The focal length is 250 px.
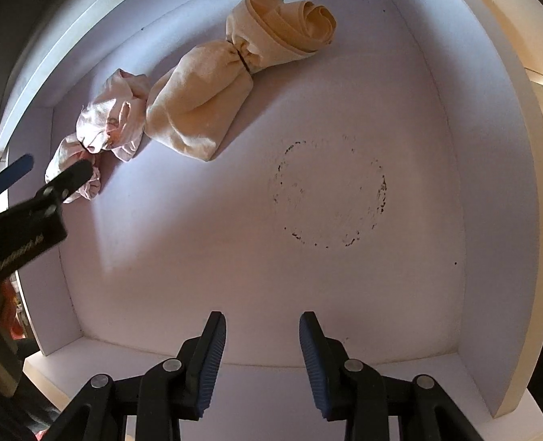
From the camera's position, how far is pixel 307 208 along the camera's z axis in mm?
172

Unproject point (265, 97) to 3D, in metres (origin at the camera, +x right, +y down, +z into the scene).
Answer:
(-0.004, -0.099, 0.179)

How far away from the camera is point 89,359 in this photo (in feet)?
0.707

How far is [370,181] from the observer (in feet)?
0.524

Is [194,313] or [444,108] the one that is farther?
[194,313]

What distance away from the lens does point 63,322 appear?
0.249 m

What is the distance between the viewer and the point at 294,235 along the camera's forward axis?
175mm

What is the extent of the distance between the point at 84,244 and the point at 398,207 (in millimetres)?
339

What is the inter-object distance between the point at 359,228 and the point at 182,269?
149mm

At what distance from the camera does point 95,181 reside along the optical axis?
221mm

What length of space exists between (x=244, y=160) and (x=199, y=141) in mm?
39

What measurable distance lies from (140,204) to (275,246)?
139 mm

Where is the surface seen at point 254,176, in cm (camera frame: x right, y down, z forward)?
(-1.2, -3.3, 18.2)

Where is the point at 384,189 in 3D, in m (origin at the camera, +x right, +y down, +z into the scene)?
(0.078, -0.023, 0.157)

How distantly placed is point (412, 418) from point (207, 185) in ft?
0.641

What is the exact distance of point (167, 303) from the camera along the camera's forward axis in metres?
0.209

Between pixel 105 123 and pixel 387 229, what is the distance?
9.61 inches

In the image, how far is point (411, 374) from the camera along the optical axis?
14.5cm

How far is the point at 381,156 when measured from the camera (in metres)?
0.157

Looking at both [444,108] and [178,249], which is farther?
[178,249]
